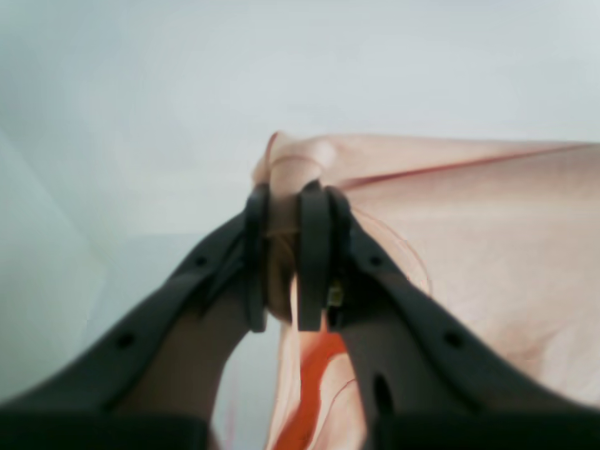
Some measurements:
Which of the surface at (66, 278) or the surface at (50, 29) is the shorter distance from the camera?
Answer: surface at (50, 29)
What's the depth to the surface at (262, 387)? (in inches)
Answer: 16.5
Looking at this photo, is the surface at (374, 51) or the surface at (167, 343) farther from where the picture was taken?
Answer: surface at (374, 51)
Please tell me the depth of the surface at (478, 32) as seen from the camera. (in inches)
Answer: 18.0
Not the pixel distance, the real one: how far is the surface at (374, 51) from the surface at (192, 280)? (in inches)
Answer: 19.5
What is the distance between the camera and the surface at (192, 280)? (in inches)
Answer: 3.1
Roughly how far is the surface at (478, 32) from the surface at (262, 387) in the actual scene? (in inches)
Answer: 21.3
